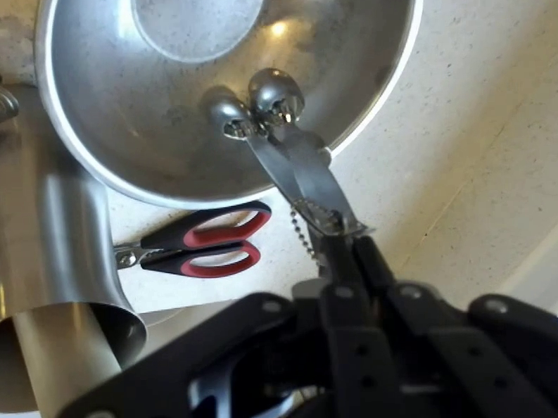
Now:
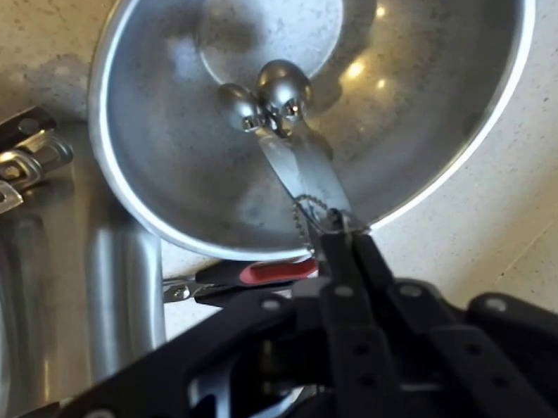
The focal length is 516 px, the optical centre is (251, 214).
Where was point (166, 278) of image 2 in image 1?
[112, 245]
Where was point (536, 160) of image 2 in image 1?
[446, 123]
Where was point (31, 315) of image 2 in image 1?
out of view
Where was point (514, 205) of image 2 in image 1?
[430, 167]
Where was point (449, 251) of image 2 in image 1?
[376, 213]
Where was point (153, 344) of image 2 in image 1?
[106, 275]
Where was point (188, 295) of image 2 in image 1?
[135, 261]
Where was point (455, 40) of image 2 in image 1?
[363, 3]
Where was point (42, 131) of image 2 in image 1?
out of view
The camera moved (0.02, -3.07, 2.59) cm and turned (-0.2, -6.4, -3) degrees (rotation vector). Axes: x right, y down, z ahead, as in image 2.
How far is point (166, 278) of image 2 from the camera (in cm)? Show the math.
In image 1: (112, 245)
Lens distortion: small
With the camera's turn undone = (112, 245) rotated by (0.2, 6.4, 3) degrees = (171, 237)
Shift in y = 237 − 278 = -41 px
Pixels from centre = 237 − 214 = 23 px
Depth = (focal length × move down − pixels from centre × move ahead) / shift = (516 × (-3.07) − 23 × 2.59) / (-41) = (-1584.12 − 59.57) / (-41) = -1643.69 / (-41) = 40.1 cm
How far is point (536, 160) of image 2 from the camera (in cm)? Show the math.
In image 1: (446, 123)
Lens distortion: small
With the camera's turn undone = (446, 123) rotated by (0.2, 6.4, 3) degrees = (520, 129)
Shift in y = 129 − 160 = -31 px
Pixels from centre = 129 − 214 = -85 px
Depth = (focal length × move down − pixels from centre × move ahead) / shift = (516 × (-3.07) − (-85) × 2.59) / (-31) = (-1584.12 − (-220.15)) / (-31) = -1363.97 / (-31) = 44.0 cm
